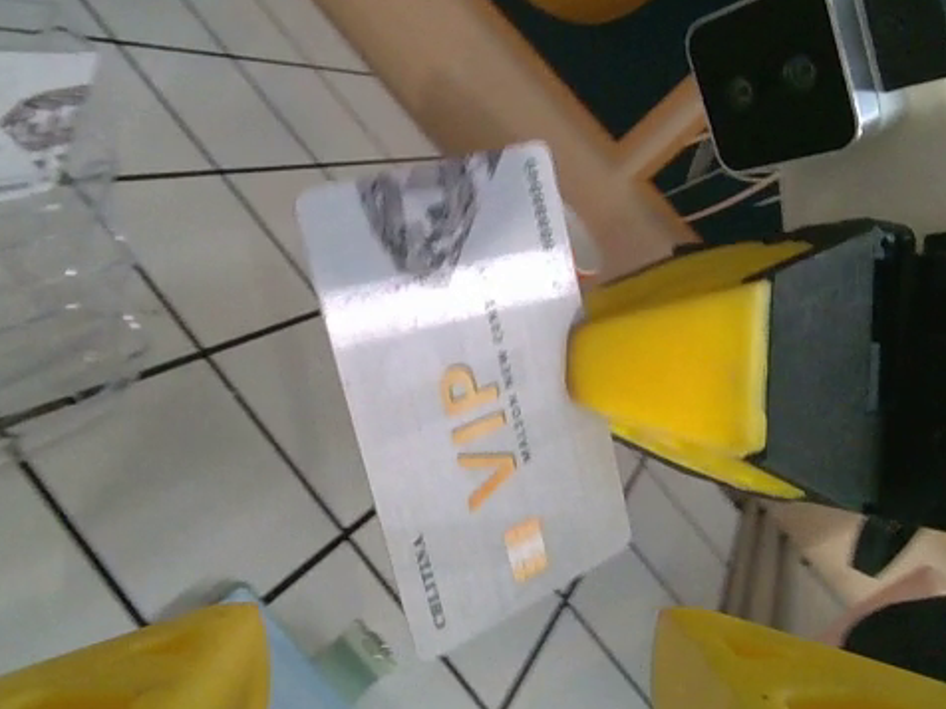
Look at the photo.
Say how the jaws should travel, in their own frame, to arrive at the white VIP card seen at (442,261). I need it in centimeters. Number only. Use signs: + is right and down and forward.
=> [-0.2, -2.6, 6.4]
